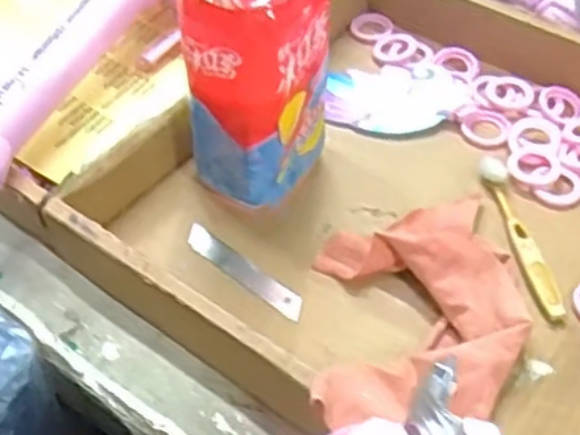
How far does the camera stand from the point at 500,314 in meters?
0.497

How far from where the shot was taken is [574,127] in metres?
0.622

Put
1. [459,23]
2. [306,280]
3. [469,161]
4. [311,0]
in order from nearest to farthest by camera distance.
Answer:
[311,0] < [306,280] < [469,161] < [459,23]

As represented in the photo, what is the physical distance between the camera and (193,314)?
0.462m

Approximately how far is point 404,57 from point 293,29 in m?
0.225

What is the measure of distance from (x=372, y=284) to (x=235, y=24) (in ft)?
0.616

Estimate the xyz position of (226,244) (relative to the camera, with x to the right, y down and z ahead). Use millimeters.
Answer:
(-44, 19, 559)

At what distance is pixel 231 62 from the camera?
0.481 meters

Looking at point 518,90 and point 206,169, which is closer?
point 206,169

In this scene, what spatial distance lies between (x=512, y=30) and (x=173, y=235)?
31.9cm

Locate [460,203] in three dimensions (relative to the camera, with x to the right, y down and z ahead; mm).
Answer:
(120, -10, 571)

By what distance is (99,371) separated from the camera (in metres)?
0.496

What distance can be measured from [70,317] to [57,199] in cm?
7.7

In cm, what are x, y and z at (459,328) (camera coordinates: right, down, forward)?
(10.3, 6.8, 49.7)

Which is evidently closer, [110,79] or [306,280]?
[306,280]

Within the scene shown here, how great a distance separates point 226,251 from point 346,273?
0.281 ft

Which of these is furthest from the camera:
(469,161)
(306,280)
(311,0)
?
(469,161)

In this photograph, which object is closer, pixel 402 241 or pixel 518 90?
pixel 402 241

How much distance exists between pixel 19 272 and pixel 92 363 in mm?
88

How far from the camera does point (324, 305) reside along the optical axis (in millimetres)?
525

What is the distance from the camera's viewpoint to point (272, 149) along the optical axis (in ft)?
1.740

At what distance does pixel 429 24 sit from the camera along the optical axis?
0.694 m

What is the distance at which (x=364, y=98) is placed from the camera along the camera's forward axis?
64.7 cm
